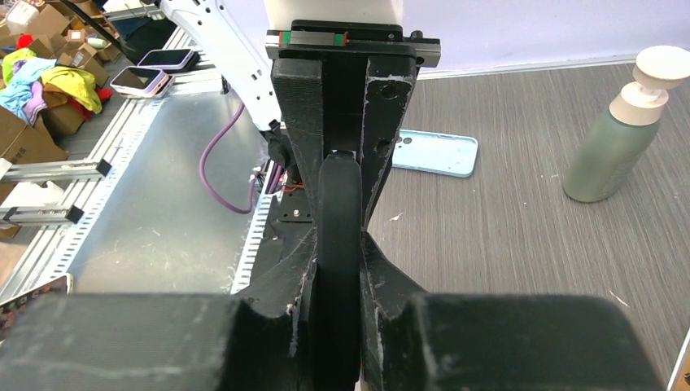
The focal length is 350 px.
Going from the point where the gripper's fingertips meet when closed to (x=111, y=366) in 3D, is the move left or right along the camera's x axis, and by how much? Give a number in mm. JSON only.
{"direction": "left", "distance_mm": 18}

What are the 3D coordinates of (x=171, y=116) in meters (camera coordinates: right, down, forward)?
(-0.405, -0.184, 0.807)

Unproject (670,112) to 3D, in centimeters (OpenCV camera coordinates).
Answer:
(50.5, -13.2, 54.4)

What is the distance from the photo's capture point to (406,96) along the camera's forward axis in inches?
6.06

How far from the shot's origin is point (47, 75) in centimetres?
210.7

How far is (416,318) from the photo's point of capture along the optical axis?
0.039 meters

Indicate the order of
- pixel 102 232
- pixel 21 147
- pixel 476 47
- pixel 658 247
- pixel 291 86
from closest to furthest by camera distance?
pixel 291 86
pixel 658 247
pixel 102 232
pixel 476 47
pixel 21 147

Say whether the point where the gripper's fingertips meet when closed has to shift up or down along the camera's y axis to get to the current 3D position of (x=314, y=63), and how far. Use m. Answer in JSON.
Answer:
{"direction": "up", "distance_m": 0.074}

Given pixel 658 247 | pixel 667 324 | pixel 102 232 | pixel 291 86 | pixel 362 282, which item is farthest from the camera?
pixel 102 232

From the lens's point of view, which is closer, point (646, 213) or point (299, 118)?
point (299, 118)

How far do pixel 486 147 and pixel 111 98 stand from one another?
9.041ft

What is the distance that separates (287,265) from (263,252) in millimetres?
471

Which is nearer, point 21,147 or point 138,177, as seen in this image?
point 138,177

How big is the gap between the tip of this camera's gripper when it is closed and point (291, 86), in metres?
0.068

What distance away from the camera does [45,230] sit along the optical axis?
2.241 feet

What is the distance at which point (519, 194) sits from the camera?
521 millimetres

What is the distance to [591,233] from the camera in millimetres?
468

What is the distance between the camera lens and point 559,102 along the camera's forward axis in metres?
0.601

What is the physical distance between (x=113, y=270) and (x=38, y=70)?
230.3cm

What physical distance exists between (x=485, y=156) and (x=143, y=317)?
0.595 metres

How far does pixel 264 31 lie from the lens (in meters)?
0.728

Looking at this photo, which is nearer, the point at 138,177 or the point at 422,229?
the point at 422,229

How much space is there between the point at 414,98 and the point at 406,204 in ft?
0.790

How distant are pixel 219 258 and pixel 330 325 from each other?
0.516m

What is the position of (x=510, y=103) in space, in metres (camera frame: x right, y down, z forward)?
(0.290, -0.164, 0.621)

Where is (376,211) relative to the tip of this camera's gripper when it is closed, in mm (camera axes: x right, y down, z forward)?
(49, 6, 408)

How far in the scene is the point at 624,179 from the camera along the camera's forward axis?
0.458m
